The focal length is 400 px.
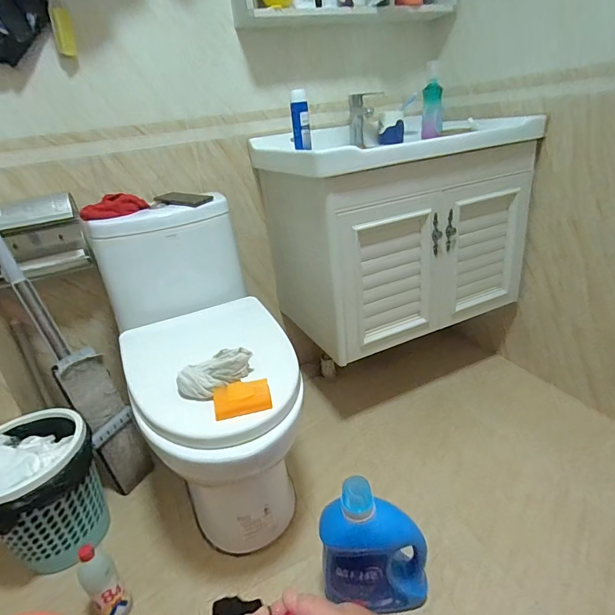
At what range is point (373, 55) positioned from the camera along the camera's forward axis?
1.19 m

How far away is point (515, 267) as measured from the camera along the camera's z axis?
1205 mm

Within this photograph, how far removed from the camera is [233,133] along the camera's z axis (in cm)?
115.5

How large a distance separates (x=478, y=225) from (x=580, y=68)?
1.327ft

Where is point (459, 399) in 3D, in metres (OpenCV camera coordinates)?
(0.474, 0.288, 1.260)

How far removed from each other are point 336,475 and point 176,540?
410 millimetres

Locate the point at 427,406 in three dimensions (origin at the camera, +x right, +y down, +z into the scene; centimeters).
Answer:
(37.1, 30.6, 124.6)

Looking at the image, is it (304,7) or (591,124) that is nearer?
(591,124)

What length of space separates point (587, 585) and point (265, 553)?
645mm

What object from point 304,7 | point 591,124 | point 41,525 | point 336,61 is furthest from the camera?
point 336,61

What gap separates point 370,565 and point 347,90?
4.045ft

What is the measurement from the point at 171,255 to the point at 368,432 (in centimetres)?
72.3

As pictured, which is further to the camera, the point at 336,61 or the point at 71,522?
the point at 336,61

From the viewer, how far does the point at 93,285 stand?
1117 mm

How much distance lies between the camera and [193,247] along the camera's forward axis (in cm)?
101.7

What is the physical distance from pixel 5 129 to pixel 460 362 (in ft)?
4.87

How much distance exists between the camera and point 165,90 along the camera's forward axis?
106.1 cm

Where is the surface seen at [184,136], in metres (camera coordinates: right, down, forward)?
(-0.341, -0.474, 1.121)

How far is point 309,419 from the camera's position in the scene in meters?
1.21

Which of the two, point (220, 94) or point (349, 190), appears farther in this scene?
point (220, 94)

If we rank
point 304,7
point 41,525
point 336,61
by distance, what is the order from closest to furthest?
point 41,525 → point 304,7 → point 336,61

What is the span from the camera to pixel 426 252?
3.437ft

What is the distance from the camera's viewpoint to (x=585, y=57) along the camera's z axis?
0.92 m
